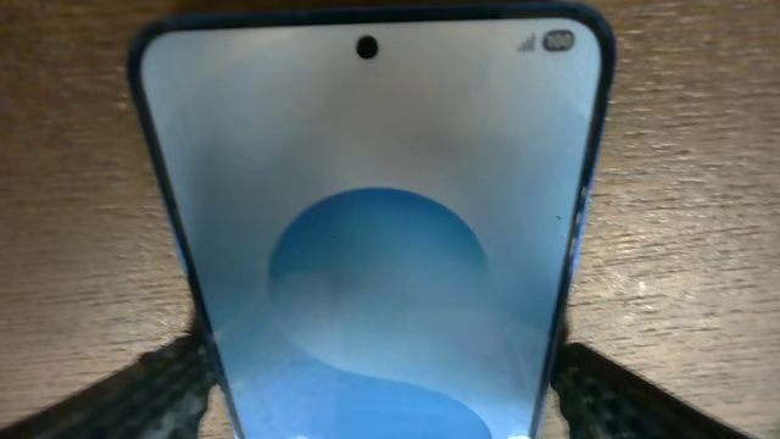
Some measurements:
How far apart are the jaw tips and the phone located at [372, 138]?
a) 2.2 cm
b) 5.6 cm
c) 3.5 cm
b) 5.6 cm
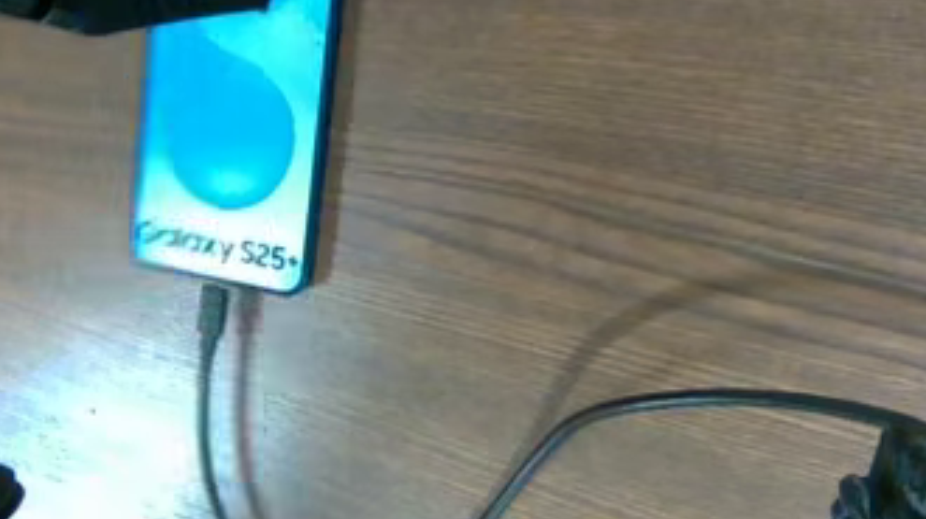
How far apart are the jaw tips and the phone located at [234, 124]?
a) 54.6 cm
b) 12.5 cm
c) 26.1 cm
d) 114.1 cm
c) 26.1 cm
